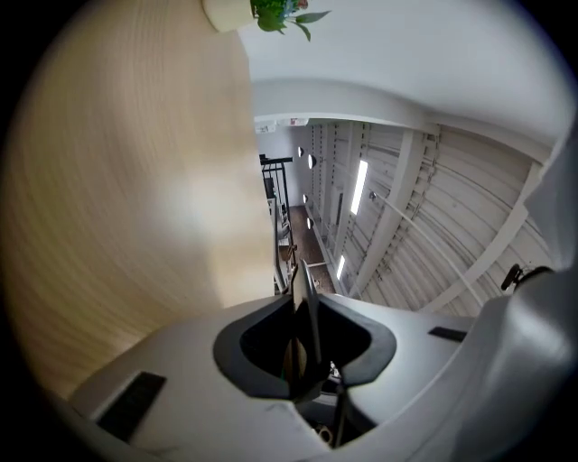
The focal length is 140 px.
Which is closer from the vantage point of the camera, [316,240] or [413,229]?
[413,229]

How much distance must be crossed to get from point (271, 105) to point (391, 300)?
418.0 centimetres

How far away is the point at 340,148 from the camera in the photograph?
14.176 feet

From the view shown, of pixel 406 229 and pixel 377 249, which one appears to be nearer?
pixel 406 229

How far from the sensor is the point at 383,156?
2.450m

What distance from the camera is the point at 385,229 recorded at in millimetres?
2455

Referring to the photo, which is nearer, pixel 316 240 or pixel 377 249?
pixel 377 249

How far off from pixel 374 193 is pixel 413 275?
1770 mm

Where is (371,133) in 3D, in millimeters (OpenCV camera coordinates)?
(1671, -2172, 2597)

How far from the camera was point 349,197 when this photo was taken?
414.8 centimetres

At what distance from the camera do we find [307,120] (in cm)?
160.8

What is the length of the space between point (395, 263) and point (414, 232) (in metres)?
0.912

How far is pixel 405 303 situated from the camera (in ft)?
7.445

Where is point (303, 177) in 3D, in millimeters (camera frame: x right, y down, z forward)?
(180, -2184, 5781)

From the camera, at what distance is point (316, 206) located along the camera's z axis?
5.860 metres

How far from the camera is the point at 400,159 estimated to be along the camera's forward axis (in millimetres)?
1668

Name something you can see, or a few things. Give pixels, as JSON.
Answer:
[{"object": "calculator", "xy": [309, 302]}]

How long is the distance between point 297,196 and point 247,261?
6091 mm
